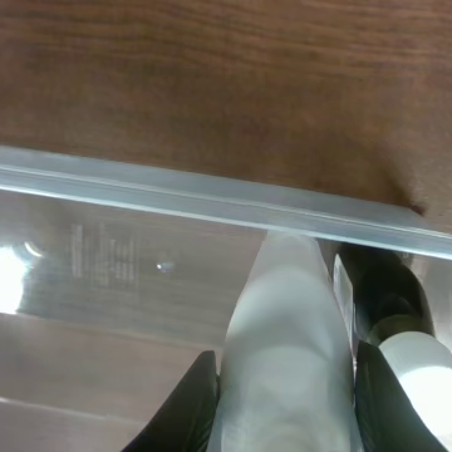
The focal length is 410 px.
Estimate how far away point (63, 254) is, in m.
0.26
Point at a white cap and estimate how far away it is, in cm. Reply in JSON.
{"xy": [425, 365], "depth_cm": 13.7}
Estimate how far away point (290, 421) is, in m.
0.08
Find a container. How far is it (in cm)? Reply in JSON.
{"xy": [59, 264], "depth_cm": 25.8}
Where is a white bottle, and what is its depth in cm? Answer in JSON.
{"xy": [285, 408], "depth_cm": 7.8}
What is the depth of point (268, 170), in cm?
23.1
